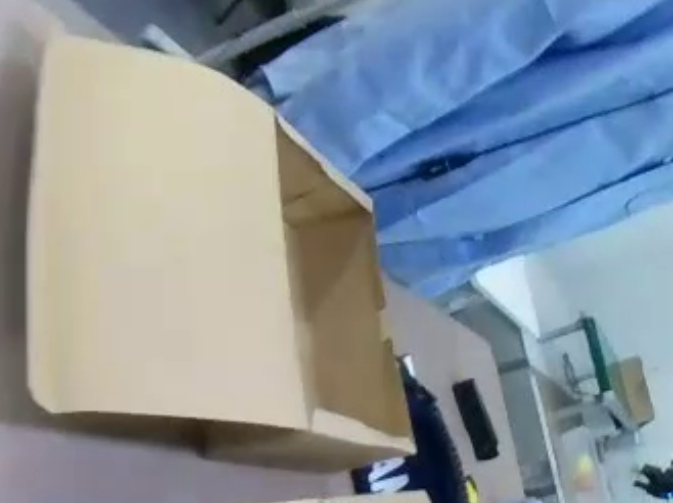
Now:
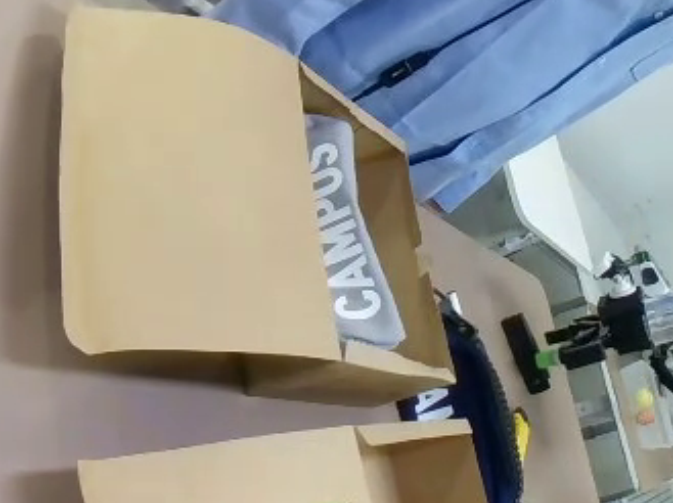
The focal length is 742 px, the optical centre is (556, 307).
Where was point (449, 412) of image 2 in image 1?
[403, 481]
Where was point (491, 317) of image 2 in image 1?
[445, 383]
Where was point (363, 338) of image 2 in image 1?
[327, 406]
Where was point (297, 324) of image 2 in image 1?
[266, 391]
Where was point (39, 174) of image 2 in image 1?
[5, 212]
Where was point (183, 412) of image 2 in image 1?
[141, 475]
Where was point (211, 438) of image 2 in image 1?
out of view
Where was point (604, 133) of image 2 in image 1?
hidden
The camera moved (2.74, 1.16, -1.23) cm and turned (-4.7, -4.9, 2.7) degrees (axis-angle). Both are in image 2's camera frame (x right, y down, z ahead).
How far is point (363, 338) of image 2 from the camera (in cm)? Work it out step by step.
Same point in image 1: (327, 406)
Lens distortion: too large to triangulate
Depth by eye ≈ 50.7 cm
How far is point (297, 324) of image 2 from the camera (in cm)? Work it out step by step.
Same point in image 1: (266, 391)
Lens distortion: too large to triangulate
Depth by eye ≈ 43.3 cm
